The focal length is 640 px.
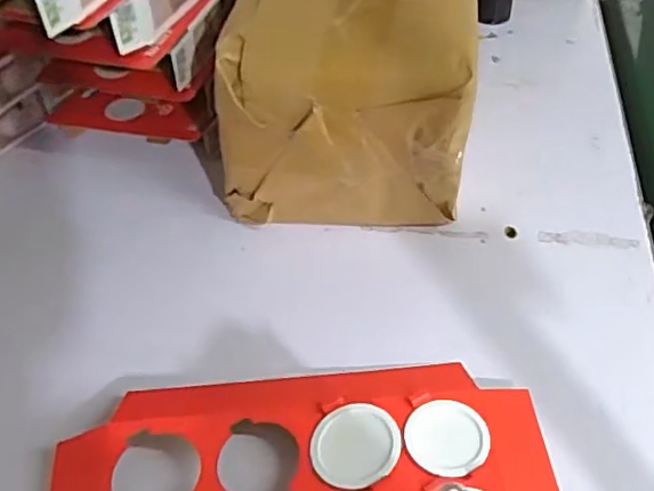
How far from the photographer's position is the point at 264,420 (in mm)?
557

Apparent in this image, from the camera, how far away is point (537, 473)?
0.508m

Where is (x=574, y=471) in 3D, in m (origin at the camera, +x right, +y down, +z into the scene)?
(0.218, 0.200, 0.527)

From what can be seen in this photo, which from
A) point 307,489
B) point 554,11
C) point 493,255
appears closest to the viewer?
point 307,489

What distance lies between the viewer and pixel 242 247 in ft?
2.493

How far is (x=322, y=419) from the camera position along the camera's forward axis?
0.544 m

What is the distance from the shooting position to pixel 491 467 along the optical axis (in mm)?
512

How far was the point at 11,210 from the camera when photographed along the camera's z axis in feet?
2.585

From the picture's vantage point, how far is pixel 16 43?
0.761 meters

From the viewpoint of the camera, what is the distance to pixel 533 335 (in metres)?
0.643

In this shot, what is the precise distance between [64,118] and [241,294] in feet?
1.070

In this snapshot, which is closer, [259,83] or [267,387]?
[267,387]

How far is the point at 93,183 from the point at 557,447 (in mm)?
601

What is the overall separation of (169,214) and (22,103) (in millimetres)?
247

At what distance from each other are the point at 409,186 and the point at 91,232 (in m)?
0.352

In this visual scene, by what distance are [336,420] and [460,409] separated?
0.358 feet

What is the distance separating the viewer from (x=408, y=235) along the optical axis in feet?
2.432

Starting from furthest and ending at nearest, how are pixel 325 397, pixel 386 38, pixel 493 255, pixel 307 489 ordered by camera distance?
pixel 493 255 → pixel 386 38 → pixel 325 397 → pixel 307 489

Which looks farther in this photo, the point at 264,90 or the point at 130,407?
the point at 264,90

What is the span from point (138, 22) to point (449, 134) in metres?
0.316

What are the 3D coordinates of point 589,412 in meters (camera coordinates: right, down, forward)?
(0.245, 0.157, 0.557)

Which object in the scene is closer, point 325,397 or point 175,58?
point 325,397

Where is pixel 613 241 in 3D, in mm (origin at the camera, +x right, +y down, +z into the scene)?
(334, -5, 697)
